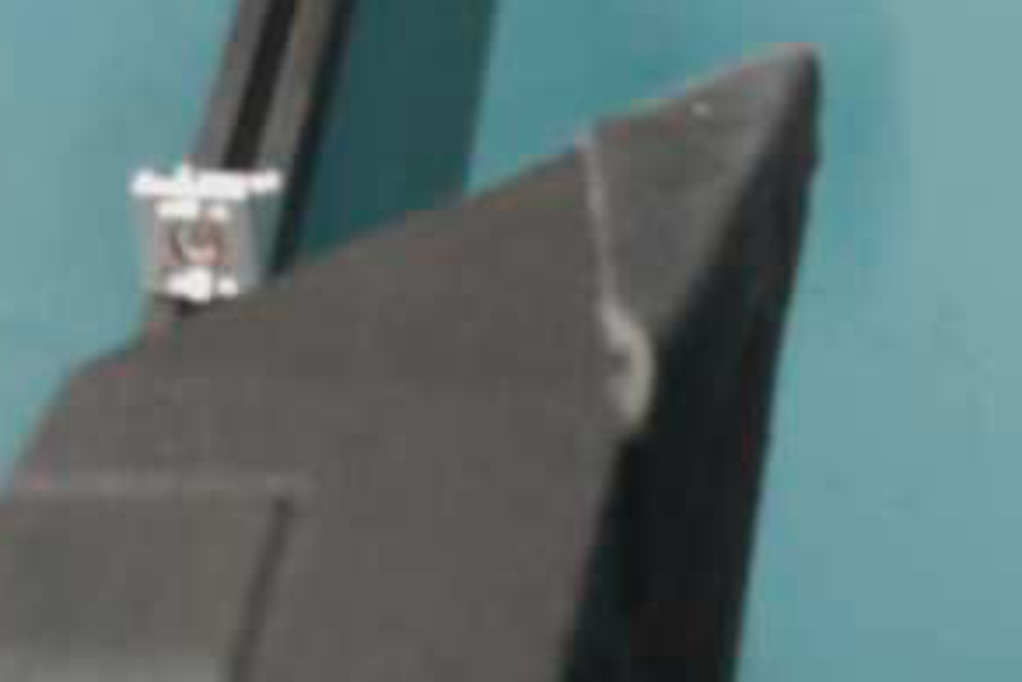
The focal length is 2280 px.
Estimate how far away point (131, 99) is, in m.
0.487
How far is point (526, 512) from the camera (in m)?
0.077
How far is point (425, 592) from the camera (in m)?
0.073
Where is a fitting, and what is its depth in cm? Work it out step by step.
Position in the image: (197, 222)
Opposite edges: (141, 236), (271, 236)
Apparent span = 271 − 141 = 130 px
Actual span ≈ 2.2 cm
Distance = focal length × actual span / apparent span = 2280 × 2.2 / 130 = 38.6 cm
